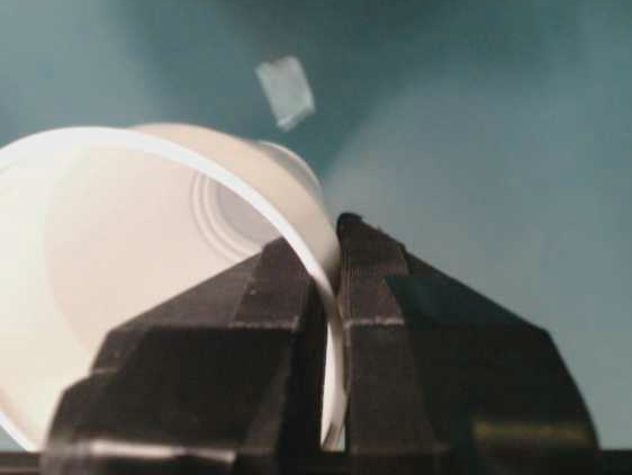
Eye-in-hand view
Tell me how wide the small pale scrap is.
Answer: 0.5 in
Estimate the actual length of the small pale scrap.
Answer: 0.7 in
